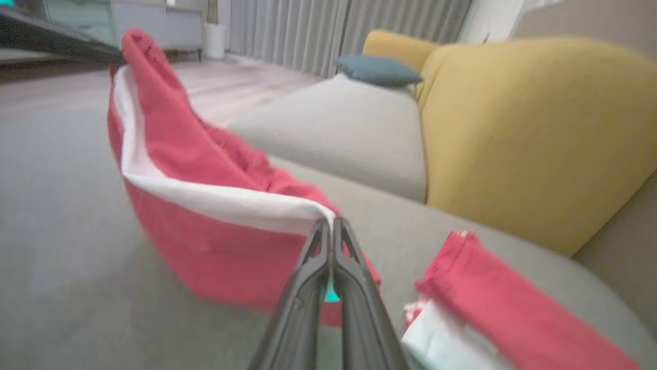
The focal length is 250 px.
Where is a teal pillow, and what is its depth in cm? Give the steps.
Position in the image: (382, 71)
Edge pixels: (337, 64), (422, 78)
Size in pixels = √((422 - 337)² + (78 - 64)²) = 86 px
Real size ≈ 57.0 cm
Depth = focal length · real size / size in pixels = 250 · 57.0 / 86 = 165.7 cm
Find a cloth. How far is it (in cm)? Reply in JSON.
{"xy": [541, 337], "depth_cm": 21.3}
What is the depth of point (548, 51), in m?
0.40
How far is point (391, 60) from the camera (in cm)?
171.1
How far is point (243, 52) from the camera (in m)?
3.75
